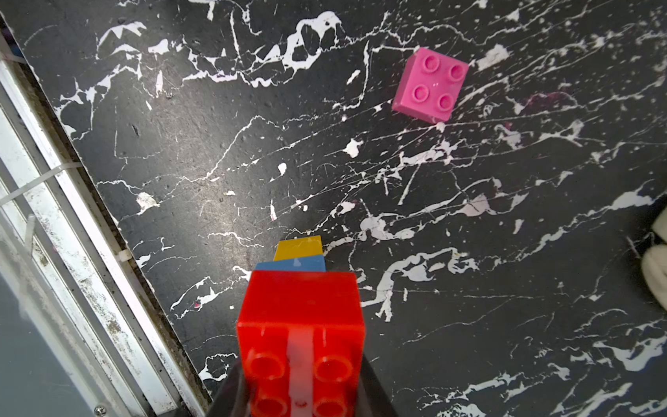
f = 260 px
How far is point (x=600, y=253) away from point (x=614, y=206), in inches?
Answer: 1.3 inches
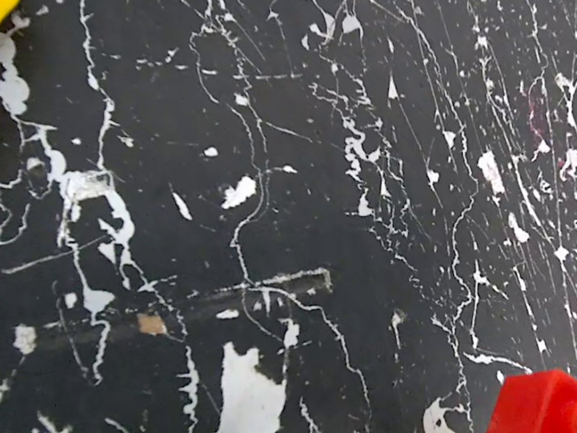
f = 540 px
How far is point (x=452, y=130) away from point (x=219, y=310), in inches?
Answer: 4.9 inches
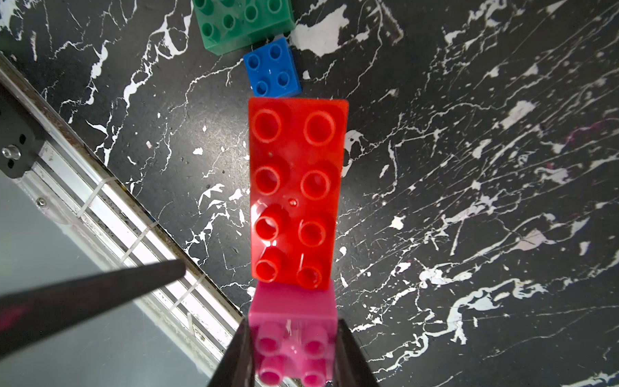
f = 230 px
How far is point (x=229, y=63) away from point (x=303, y=27), in inches?
Answer: 2.4 inches
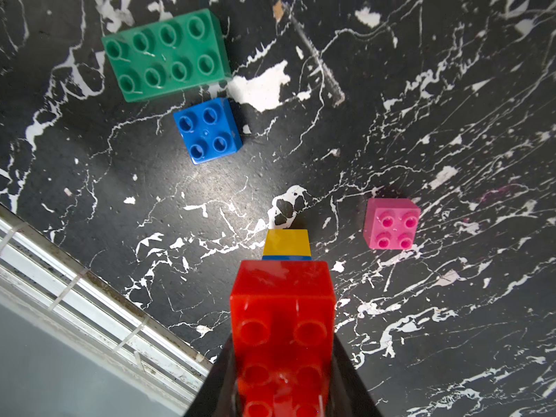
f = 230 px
How far is point (x=424, y=198) away from point (x=544, y=86), in inches?
Answer: 3.7 inches
